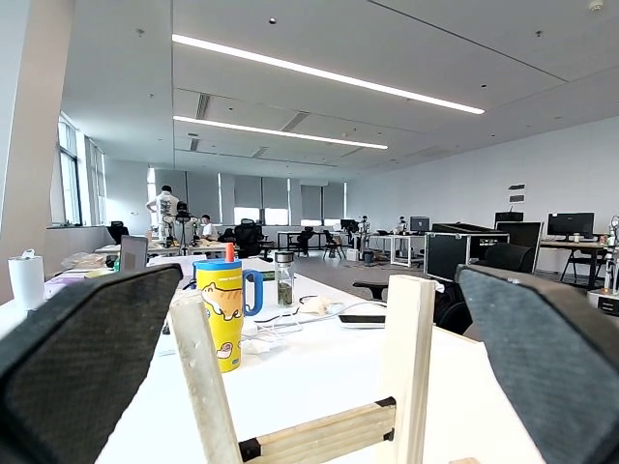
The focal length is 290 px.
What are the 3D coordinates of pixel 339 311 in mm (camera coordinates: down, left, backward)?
(172, -71, -862)

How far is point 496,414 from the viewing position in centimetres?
41.3

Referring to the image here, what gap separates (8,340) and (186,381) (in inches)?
4.67

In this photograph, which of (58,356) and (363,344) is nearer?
(58,356)

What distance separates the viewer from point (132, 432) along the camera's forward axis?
15.21 inches

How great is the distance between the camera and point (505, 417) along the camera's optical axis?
409 millimetres

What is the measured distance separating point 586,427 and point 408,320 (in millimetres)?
179

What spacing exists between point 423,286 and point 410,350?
0.05 metres

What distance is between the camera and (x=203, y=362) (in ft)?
0.51

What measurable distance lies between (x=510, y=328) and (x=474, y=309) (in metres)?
0.01

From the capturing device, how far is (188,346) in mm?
152

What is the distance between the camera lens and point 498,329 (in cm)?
6.6

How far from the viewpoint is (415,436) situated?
211mm

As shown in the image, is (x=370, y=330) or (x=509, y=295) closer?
(x=509, y=295)

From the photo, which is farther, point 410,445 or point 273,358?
point 273,358

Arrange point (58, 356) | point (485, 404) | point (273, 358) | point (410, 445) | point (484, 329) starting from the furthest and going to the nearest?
1. point (273, 358)
2. point (485, 404)
3. point (410, 445)
4. point (484, 329)
5. point (58, 356)

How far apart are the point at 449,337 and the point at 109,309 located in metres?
0.75

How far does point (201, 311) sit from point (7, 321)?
1.07 meters

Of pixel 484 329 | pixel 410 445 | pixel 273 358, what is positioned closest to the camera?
pixel 484 329

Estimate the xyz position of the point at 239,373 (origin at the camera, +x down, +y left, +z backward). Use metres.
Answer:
(0.221, 0.141, -0.540)

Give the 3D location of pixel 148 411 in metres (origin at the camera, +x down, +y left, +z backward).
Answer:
(0.232, 0.246, -0.432)

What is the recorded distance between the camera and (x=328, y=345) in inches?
25.86

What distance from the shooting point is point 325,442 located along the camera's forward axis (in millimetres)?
193
